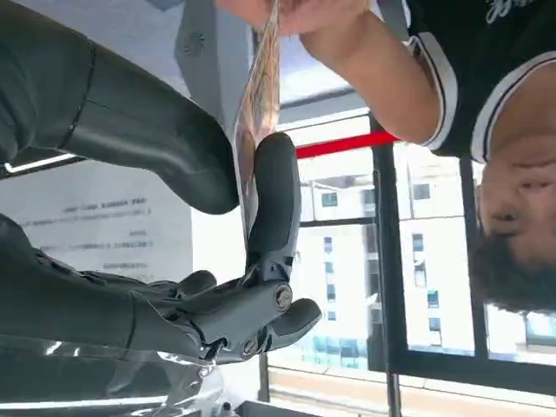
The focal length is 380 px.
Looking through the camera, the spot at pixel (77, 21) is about 2.06 meters away.
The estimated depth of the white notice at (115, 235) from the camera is 3.69 meters.
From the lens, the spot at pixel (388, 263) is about 3.45 meters away.
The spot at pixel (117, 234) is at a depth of 3.67 meters.
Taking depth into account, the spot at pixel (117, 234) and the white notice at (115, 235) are 0.04 meters apart.
